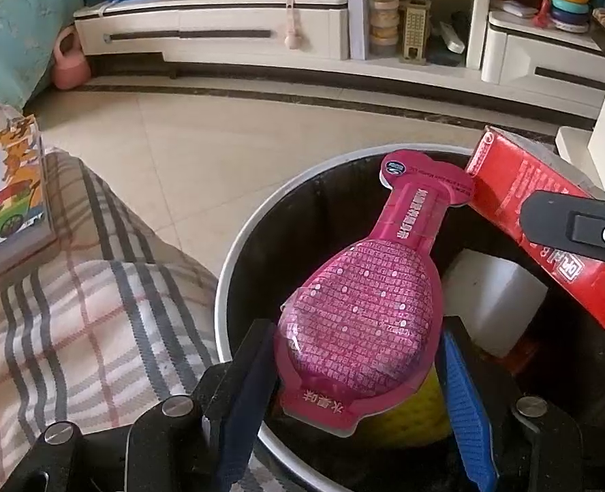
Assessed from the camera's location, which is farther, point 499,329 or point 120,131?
point 120,131

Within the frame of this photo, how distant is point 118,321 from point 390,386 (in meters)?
0.144

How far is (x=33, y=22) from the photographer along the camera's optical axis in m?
1.232

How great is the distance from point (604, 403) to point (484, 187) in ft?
0.383

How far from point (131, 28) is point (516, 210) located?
161.1 centimetres

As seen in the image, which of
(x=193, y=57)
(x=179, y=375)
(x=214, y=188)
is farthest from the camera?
(x=193, y=57)

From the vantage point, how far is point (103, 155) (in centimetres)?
119.3

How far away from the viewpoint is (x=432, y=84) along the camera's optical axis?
114.6 cm

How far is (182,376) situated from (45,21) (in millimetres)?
1763

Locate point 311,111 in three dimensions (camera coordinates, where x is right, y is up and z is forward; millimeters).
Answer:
(23, 406, 1230)

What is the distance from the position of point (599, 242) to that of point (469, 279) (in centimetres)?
14.2

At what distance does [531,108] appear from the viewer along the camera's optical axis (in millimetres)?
1070

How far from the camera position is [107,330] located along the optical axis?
0.187 metres

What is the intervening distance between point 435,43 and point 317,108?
443 millimetres

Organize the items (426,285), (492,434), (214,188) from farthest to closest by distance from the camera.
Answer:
(214,188)
(426,285)
(492,434)

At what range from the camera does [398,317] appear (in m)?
0.106

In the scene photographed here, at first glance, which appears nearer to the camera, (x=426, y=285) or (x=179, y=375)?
(x=426, y=285)

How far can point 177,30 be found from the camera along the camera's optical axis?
1.285 metres

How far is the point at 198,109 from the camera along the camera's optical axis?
1302 millimetres

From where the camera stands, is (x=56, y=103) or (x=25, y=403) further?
(x=56, y=103)

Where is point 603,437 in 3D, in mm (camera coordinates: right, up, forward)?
(58, -40, 62)

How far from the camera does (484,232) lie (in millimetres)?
245

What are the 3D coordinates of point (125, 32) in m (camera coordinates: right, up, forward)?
(-0.703, 0.793, 1.355)
